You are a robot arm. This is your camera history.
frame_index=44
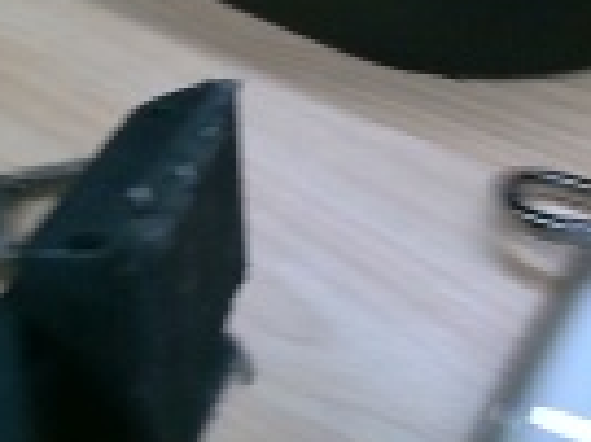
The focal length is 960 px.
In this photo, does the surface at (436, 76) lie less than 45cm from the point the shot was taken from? Yes
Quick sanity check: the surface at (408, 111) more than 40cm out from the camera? No
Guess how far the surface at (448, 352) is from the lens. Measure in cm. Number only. 16.2
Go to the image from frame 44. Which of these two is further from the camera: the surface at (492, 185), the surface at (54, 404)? surface at (492, 185)
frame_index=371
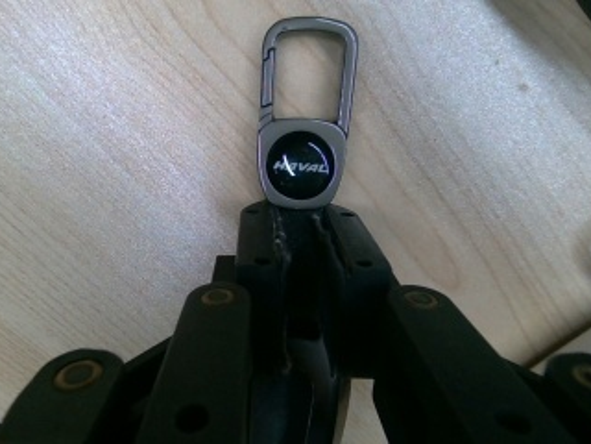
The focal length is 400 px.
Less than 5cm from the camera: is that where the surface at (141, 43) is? No
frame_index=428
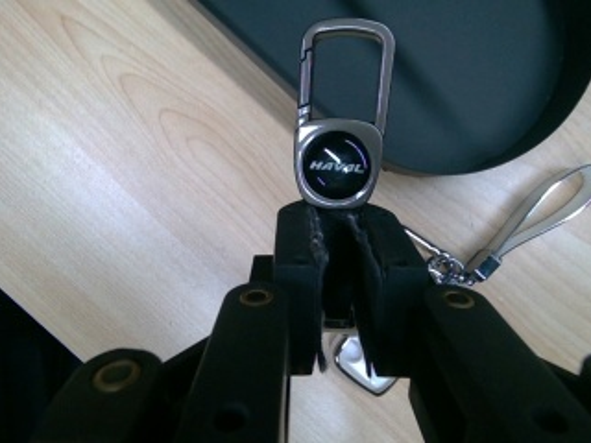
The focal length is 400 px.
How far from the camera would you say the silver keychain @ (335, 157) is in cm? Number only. 8.5
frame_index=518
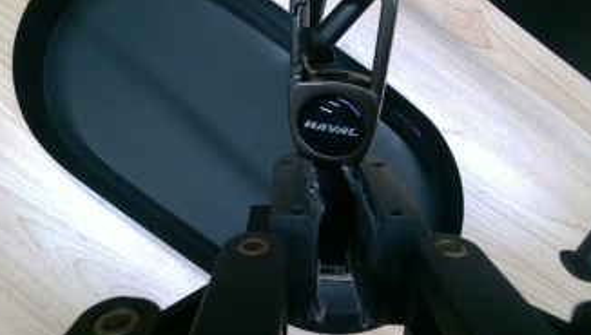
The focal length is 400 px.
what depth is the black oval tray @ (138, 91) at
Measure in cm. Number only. 26.1
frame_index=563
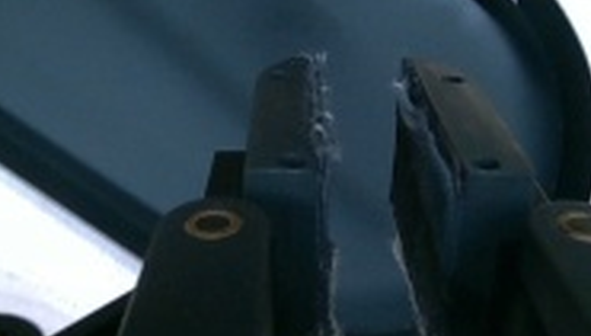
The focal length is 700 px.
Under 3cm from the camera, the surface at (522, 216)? No
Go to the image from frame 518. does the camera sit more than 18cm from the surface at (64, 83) Yes
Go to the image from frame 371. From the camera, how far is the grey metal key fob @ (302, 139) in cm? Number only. 8.0
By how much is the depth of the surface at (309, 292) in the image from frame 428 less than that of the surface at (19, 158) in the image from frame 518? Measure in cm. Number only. 18.2
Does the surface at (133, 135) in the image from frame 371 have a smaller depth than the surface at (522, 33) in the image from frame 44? Yes
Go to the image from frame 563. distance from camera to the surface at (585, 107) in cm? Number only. 23.6
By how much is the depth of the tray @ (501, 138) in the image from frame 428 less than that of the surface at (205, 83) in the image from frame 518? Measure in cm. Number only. 3.7
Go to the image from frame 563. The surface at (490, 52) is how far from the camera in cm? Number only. 25.6
